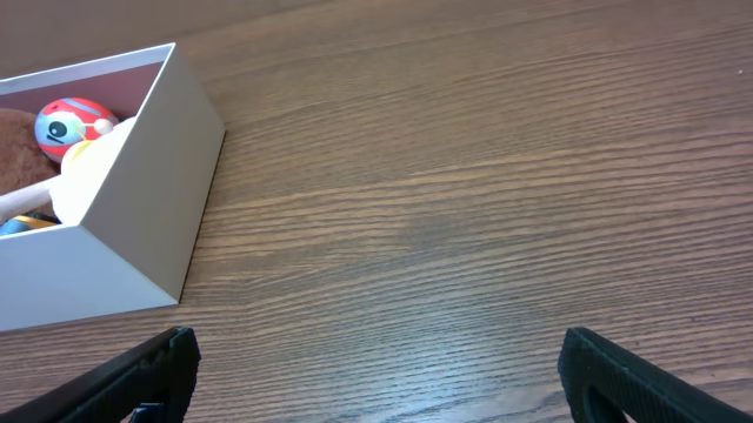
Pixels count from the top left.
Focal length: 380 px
The gap from the gripper tips to the brown plush is around 333 mm.
